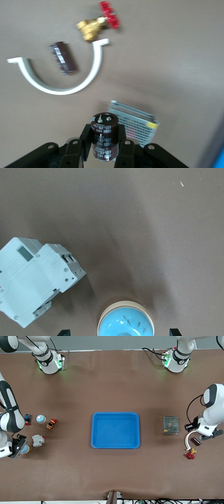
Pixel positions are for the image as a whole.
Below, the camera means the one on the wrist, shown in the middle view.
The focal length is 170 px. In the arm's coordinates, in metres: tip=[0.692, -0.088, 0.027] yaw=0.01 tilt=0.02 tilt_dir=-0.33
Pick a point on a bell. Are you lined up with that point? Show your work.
Bell: pixel (126, 332)
Going straight down, the gripper lands at: (120, 331)
Gap right in the picture ≈ 0.006 m
Gap up in the picture ≈ 0.001 m
Picture right, in the arm's axes = (cos(yaw), sin(yaw)) = (cos(0.01), sin(0.01)) = (1.000, 0.010)
Picture up, in the arm's axes = (-sin(yaw), cos(yaw)) = (-0.010, 1.000)
Move = gap right × picture right + gap up × picture up = 0.006 × (1.000, 0.010) + 0.001 × (-0.010, 1.000) = (0.006, 0.001) m
Goal = tip + move = (0.692, -0.088) + (0.006, 0.001) = (0.698, -0.087) m
Length of the move = √(0.006² + 0.001²) = 0.006 m
Lined up (within 0.02 m)? 0.006 < 0.02, so yes
